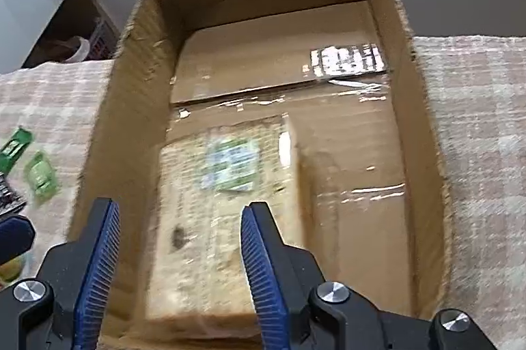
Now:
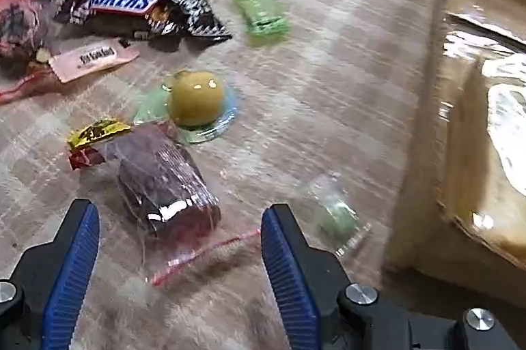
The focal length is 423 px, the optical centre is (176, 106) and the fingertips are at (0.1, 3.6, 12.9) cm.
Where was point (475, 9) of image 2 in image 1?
[203, 80]
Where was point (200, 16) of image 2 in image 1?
[0, 199]
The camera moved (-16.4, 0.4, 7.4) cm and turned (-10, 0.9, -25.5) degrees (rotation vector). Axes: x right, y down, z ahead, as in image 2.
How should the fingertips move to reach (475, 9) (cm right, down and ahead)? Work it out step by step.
Same point in image 1: (203, 80)
Lens distortion: too large to triangulate
Estimated depth ≈ 22.3 cm
Right of the camera ≈ 19.7 cm
Down from the camera ≈ -6.4 cm
From the fingertips = (right, down, depth) − fingertips = (19.7, -6.4, 22.3) − (0.1, 3.6, 12.9) = (19.6, -10.0, 9.4) cm
If I closed now, would that point be between the fingertips? no
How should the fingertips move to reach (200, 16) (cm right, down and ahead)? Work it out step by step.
Same point in image 1: (0, 199)
Lens distortion: too large to triangulate
Estimated depth ≈ 23.3 cm
Right of the camera = (x − centre x) × depth ÷ focal length = (200 − 176) × 23.3 ÷ 423 = 1.3 cm
Down from the camera = (y − centre y) × depth ÷ focal length = (16 − 106) × 23.3 ÷ 423 = -5.0 cm
From the fingertips = (right, down, depth) − fingertips = (1.3, -5.0, 23.3) − (0.1, 3.6, 12.9) = (1.2, -8.6, 10.4) cm
If I closed now, would that point be between the fingertips? no
